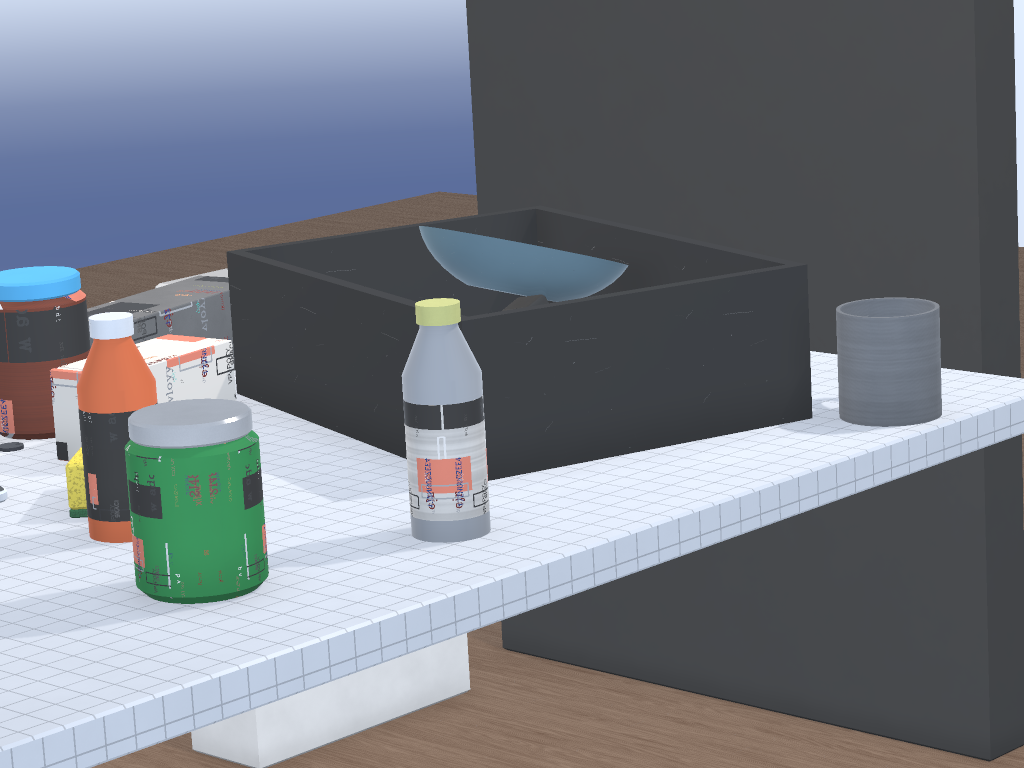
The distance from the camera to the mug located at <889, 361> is 2.3 m.
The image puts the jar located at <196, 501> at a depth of 2.0 m.
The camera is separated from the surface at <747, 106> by 4.0 m.
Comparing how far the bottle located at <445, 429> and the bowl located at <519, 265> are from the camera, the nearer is the bottle.
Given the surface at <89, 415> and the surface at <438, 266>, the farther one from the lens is the surface at <438, 266>.
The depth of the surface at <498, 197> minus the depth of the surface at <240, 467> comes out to 2.4 m.
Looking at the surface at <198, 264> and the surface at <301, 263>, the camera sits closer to the surface at <301, 263>.
